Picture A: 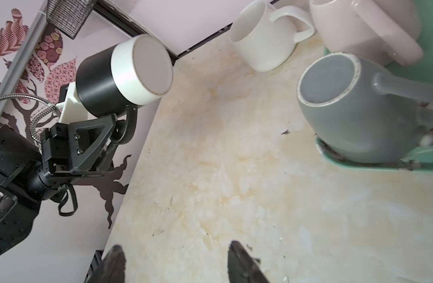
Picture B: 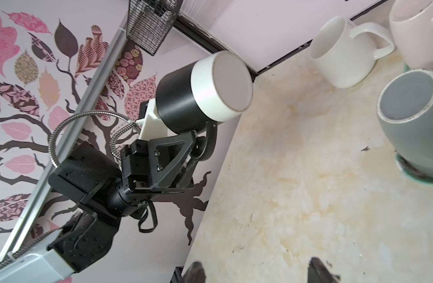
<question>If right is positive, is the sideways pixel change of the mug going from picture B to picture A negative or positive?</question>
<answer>Negative.</answer>
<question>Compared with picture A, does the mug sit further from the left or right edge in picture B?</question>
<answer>Left.</answer>
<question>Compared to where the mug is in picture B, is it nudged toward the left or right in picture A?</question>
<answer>Left.</answer>
